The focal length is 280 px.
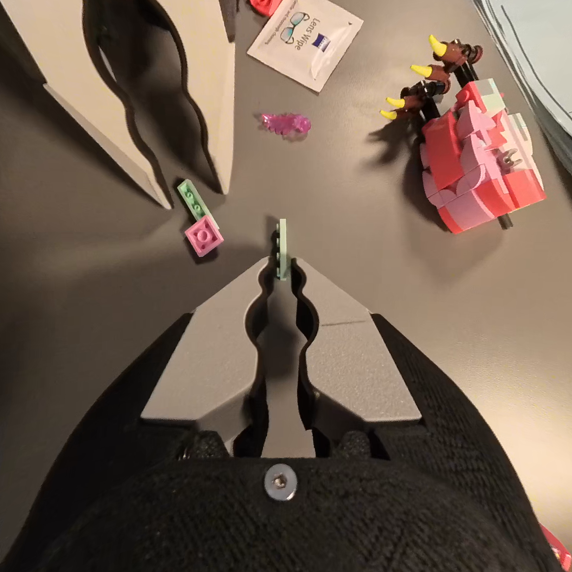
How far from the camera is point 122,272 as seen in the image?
152 millimetres

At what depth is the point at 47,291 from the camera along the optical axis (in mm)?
149

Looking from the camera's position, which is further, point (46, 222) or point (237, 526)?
point (46, 222)

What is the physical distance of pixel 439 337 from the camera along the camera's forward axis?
0.507 ft

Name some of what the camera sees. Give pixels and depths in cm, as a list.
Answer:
- thin light green plate (282,246): 14.8 cm
- white wipe packet (305,37): 17.0 cm
- open booklet (567,39): 17.9 cm

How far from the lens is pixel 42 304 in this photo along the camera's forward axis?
0.485 feet

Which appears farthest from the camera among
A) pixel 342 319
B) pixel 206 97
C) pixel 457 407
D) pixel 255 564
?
pixel 206 97

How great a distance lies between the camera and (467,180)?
0.442 feet

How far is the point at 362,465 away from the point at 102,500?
0.048 meters

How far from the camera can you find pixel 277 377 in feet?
0.487

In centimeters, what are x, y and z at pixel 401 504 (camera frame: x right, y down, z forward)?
(1.9, 3.6, 4.7)

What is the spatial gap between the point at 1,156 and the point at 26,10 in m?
0.099

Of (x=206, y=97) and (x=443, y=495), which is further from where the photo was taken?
(x=206, y=97)

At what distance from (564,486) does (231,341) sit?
0.191 meters

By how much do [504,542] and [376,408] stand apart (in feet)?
0.092

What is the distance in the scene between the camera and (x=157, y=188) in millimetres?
139

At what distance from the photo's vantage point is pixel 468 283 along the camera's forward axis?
0.521 ft

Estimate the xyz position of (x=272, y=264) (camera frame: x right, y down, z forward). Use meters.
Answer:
(-0.006, -0.010, 0.128)
